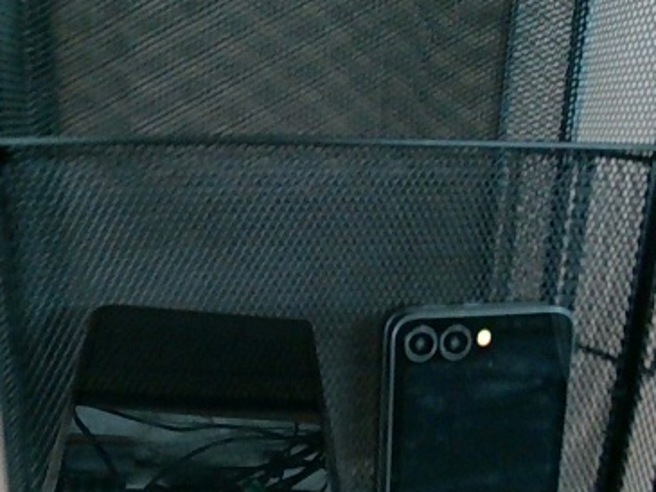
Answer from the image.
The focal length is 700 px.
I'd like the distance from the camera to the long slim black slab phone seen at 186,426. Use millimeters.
179 millimeters.
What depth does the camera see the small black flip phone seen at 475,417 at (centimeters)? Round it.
29 centimeters.
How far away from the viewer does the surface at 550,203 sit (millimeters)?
357 millimeters.
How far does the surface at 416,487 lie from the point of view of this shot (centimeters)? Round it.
29 centimeters.
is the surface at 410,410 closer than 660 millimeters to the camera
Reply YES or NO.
YES.
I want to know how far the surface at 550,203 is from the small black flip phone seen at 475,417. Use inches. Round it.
5 inches.
